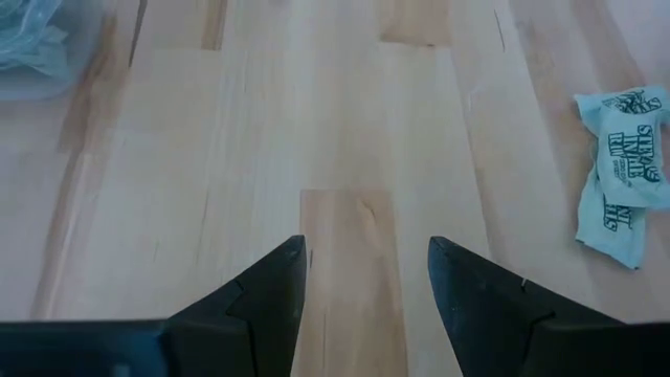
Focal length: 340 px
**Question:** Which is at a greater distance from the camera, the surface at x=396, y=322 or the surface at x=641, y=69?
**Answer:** The surface at x=641, y=69

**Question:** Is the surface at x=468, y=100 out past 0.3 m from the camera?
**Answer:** No

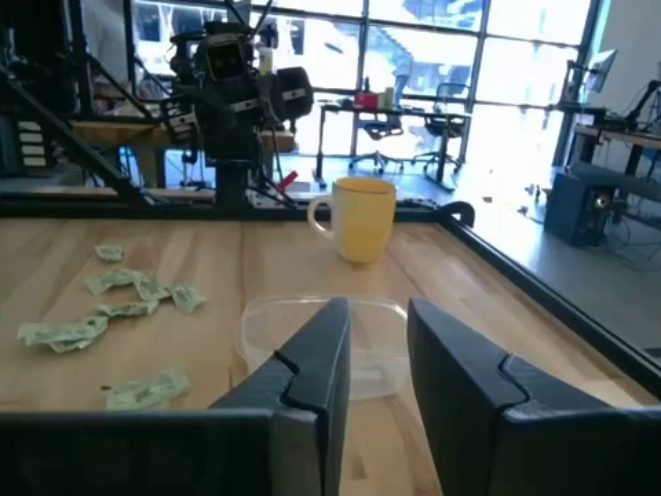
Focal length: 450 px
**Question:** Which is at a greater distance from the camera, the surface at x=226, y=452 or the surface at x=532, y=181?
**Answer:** The surface at x=532, y=181

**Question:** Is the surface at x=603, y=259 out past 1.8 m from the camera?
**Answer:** Yes

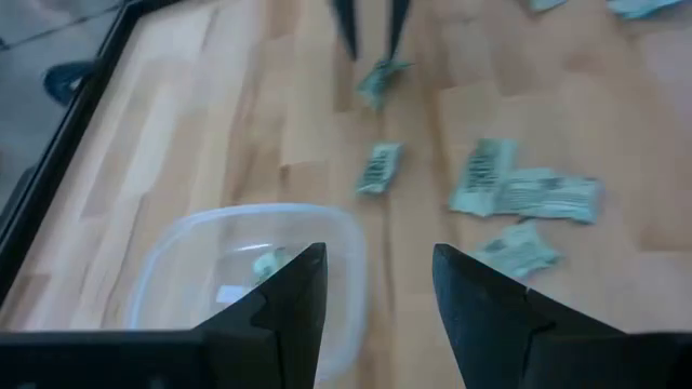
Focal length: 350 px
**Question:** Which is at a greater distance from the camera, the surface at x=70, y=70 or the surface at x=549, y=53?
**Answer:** The surface at x=70, y=70

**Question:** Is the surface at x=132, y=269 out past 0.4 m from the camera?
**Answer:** No

